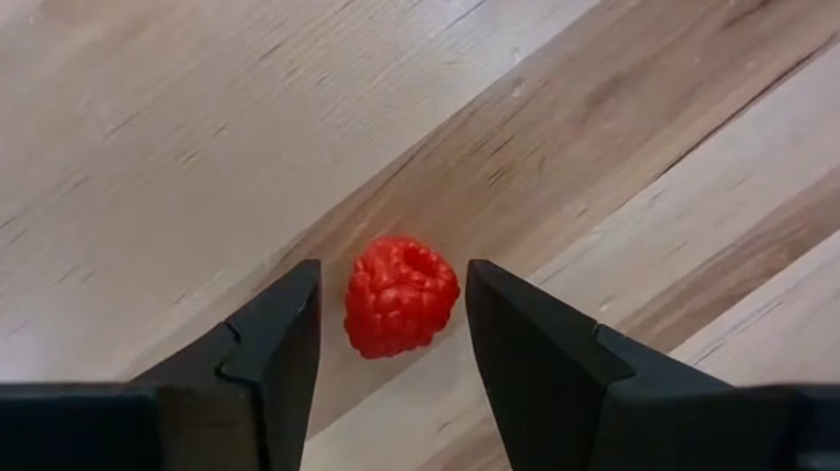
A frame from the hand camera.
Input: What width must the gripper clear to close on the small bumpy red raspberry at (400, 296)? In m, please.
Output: 0.025
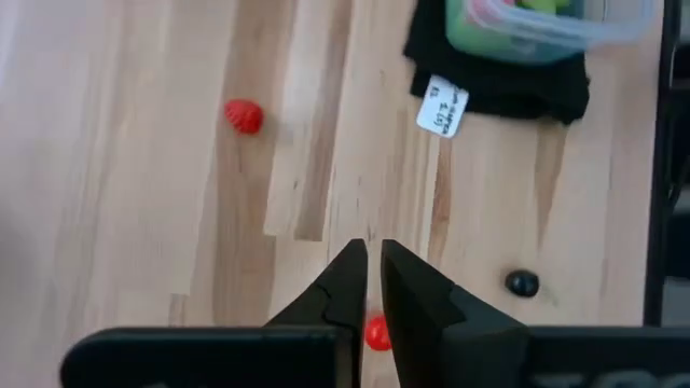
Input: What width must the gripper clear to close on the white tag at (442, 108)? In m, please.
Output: 0.037
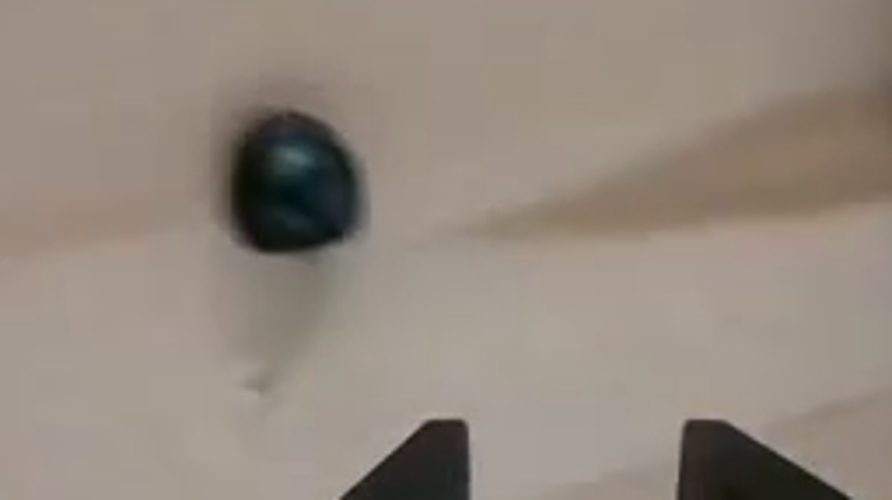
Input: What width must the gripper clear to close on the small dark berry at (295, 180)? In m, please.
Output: 0.023
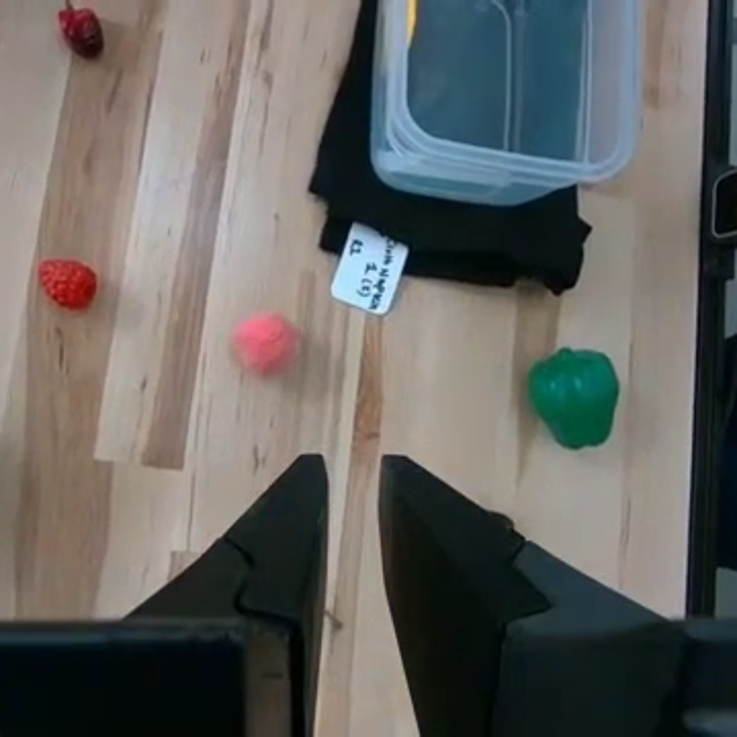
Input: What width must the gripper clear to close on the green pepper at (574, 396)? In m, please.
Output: 0.046
